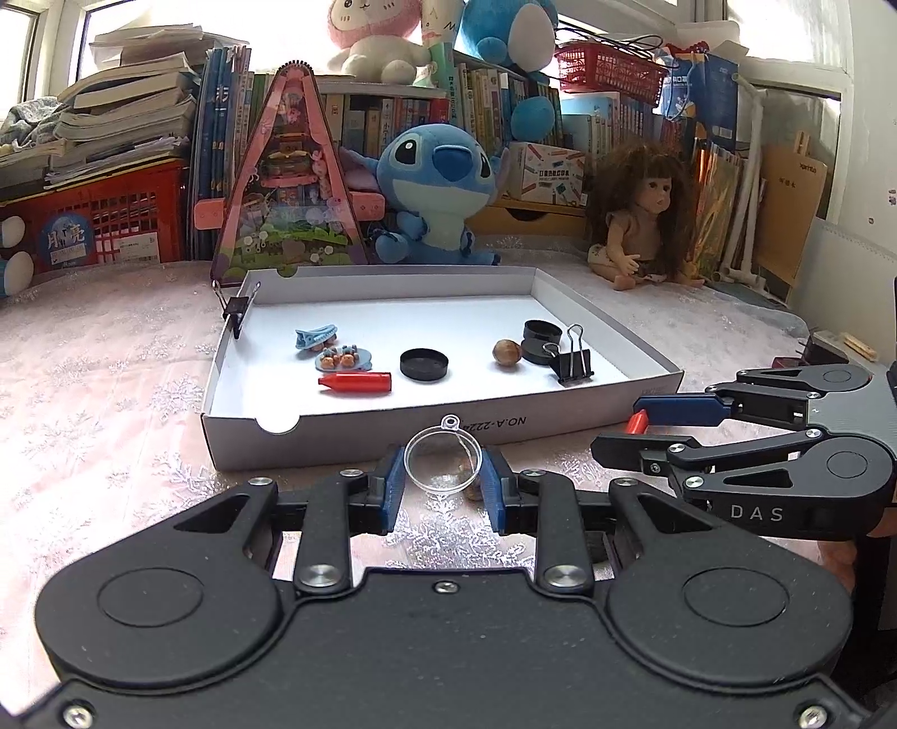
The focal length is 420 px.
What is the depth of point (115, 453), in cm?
17.2
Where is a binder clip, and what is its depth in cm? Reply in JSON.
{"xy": [571, 365], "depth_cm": 29.8}
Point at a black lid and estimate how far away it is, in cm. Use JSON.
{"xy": [425, 365], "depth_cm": 28.8}
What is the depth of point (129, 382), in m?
0.228
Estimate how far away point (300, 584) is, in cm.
5.6
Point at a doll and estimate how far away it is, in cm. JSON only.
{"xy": [639, 211], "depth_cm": 57.1}
